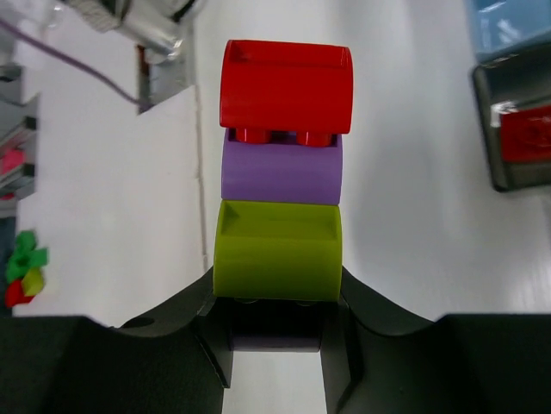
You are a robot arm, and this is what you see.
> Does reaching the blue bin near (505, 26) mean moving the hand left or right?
right
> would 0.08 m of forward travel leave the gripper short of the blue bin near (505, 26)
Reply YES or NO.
YES
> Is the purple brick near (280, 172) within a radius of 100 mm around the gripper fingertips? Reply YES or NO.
YES
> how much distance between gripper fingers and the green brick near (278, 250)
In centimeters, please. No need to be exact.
6 cm
